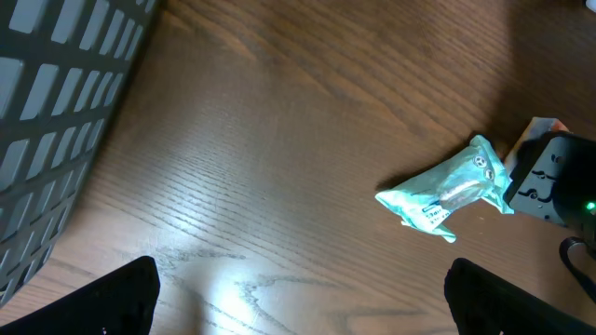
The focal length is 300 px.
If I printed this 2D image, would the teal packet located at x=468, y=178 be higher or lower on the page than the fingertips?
higher

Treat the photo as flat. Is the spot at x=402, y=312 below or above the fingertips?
below

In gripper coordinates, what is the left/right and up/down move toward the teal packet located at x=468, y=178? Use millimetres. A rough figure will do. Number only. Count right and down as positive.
158, 60

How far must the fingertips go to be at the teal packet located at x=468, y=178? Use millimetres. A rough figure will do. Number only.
246

